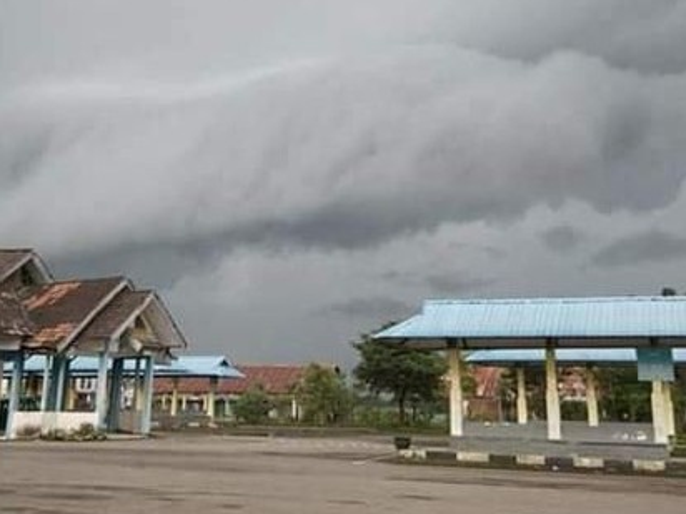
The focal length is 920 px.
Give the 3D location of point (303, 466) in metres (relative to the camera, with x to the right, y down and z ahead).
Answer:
(-0.91, 4.85, 21.12)

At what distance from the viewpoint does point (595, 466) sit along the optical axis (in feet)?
80.9

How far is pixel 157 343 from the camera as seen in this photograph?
1512 inches

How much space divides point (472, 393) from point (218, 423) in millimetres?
21095

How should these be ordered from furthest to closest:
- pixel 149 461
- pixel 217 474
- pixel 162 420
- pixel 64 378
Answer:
1. pixel 162 420
2. pixel 64 378
3. pixel 149 461
4. pixel 217 474

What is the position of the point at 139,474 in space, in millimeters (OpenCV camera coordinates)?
(-3857, 4127, 17113)

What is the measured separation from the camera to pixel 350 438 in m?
42.9

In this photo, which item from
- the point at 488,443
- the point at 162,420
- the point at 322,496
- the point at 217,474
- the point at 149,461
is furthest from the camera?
the point at 162,420

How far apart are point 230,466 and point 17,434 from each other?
1511cm

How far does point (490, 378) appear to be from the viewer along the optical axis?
79.3m

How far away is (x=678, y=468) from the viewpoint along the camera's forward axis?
24.0 m

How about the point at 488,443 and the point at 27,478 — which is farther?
the point at 488,443

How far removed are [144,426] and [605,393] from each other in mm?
29718

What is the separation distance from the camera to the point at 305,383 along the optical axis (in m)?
61.5

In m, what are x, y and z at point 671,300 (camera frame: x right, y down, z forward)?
(9.20, 1.22, 26.33)

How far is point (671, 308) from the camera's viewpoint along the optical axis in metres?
26.0

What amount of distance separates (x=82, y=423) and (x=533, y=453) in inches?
687

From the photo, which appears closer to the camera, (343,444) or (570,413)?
(343,444)

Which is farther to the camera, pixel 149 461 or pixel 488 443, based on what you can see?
pixel 488 443

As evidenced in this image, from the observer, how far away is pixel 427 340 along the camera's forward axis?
26456 millimetres

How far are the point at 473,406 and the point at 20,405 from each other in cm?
3767

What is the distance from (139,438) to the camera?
36.0 meters

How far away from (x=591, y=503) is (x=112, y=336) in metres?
23.9
